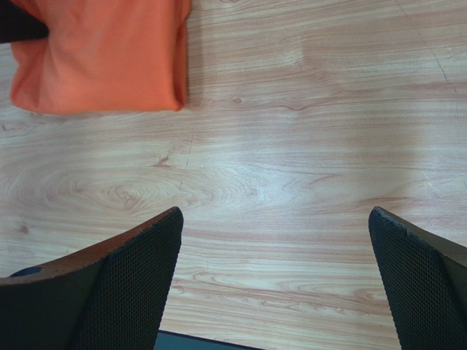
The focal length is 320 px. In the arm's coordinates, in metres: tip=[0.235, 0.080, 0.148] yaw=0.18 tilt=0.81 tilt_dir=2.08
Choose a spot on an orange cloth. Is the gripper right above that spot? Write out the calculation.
Orange cloth: pixel (108, 63)
Going straight down, the gripper lands at: (330, 173)
Error right in the picture ≈ -0.220 m
Error up in the picture ≈ 0.107 m
Picture right, in the arm's axes = (cos(yaw), sin(yaw)) = (cos(0.18), sin(0.18)) = (0.984, 0.179)
Picture up, in the arm's axes = (-sin(yaw), cos(yaw)) = (-0.179, 0.984)
Move = error right * picture right + error up * picture up = -0.220 * (0.984, 0.179) + 0.107 * (-0.179, 0.984) = (-0.236, 0.066) m
New position = tip + move = (0.235, 0.080) + (-0.236, 0.066) = (-0.001, 0.146) m
Distance to move = sqrt((-0.236)^2 + 0.066^2) = 0.245 m
Lined up (within 0.02 m)? 0.245 >= 0.02, so no
